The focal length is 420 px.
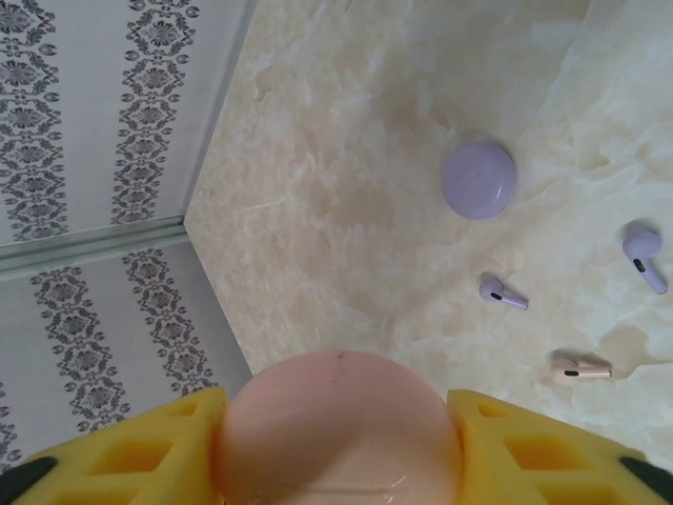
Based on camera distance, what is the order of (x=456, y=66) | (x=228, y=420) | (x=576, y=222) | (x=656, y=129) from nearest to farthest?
(x=228, y=420) → (x=656, y=129) → (x=576, y=222) → (x=456, y=66)

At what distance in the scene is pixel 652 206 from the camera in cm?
20.7

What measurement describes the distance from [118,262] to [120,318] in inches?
4.05

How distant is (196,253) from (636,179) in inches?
25.36

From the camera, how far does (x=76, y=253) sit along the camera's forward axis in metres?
0.68

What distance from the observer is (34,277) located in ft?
2.11

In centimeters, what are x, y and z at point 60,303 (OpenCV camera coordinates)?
(-43.4, 7.3, 64.4)

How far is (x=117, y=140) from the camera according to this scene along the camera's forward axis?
544 millimetres

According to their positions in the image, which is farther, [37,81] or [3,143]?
[3,143]

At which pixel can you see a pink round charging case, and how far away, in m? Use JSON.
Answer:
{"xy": [342, 431], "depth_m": 0.074}

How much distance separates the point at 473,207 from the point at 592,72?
0.310 ft

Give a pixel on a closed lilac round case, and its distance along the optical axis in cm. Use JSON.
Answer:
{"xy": [478, 180], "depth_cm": 25.5}

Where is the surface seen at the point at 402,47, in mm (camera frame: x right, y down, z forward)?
(47, -151, 298)

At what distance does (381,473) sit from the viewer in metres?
0.07

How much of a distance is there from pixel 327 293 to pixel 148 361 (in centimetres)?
38.9

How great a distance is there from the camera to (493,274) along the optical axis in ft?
0.94

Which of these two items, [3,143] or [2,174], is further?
[2,174]

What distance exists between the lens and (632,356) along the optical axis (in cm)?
23.1

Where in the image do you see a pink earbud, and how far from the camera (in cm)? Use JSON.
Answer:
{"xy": [580, 369], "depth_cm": 24.5}

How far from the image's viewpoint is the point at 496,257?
0.28 meters
